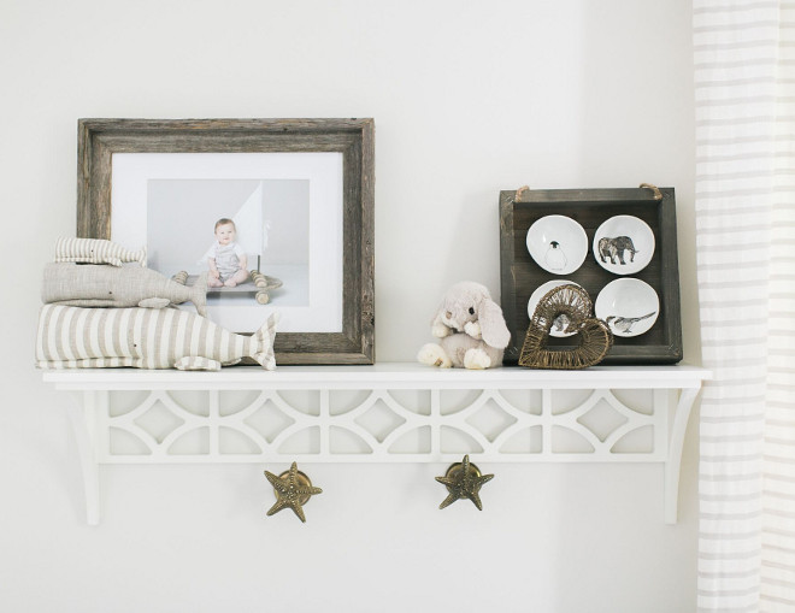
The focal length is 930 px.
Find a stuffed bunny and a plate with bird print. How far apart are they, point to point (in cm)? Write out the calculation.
Stuffed bunny: at (466, 330), depth ~ 146.7 cm
Plate with bird print: at (628, 306), depth ~ 154.1 cm
Offset across the image ~ 27.5 cm
Depth offset = 154.1 - 146.7 = 7.4 cm
Straight-line distance = sqrt(offset across the image**2 + depth offset**2) = sqrt(27.5**2 + 7.4**2) = 28.5 cm
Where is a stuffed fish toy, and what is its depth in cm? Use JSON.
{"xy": [145, 341], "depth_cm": 144.7}
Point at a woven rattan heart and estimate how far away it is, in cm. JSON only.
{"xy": [577, 323], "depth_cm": 143.4}
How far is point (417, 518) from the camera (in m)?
1.61
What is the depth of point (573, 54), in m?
1.60
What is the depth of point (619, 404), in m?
1.59
